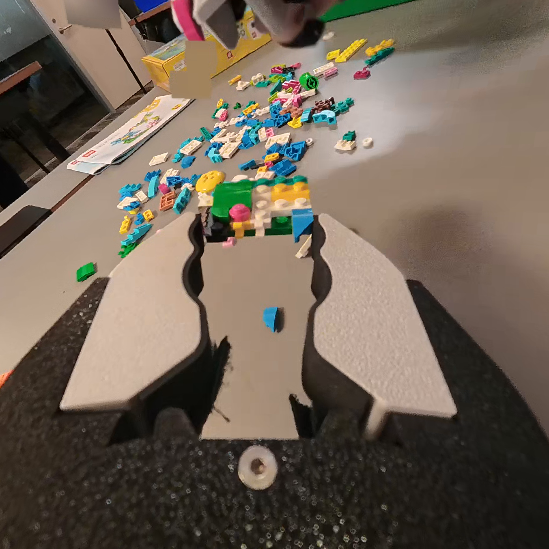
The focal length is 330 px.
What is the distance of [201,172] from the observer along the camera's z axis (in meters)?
0.337

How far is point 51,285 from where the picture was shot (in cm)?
30.5

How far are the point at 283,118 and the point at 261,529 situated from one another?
0.349 meters

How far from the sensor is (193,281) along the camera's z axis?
0.101m

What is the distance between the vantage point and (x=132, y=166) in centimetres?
42.3

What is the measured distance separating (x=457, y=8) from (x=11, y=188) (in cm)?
216.7

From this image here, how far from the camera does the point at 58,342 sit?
0.072 metres

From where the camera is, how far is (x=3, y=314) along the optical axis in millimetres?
303

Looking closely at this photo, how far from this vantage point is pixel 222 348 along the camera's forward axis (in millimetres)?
194

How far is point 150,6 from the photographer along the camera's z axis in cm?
207.5

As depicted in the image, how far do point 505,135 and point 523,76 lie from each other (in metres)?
0.075

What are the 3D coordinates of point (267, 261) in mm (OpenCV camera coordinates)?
(-7, -10, 223)

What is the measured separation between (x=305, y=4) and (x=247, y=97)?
22.8 centimetres

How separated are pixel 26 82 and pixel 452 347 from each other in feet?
6.571

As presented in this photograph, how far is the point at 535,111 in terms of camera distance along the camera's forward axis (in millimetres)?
220

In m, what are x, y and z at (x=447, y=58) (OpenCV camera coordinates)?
(0.162, -0.208, 0.301)

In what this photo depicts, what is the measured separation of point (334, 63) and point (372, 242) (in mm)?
313

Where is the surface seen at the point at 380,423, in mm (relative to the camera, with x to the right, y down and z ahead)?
(20, 28, 68)
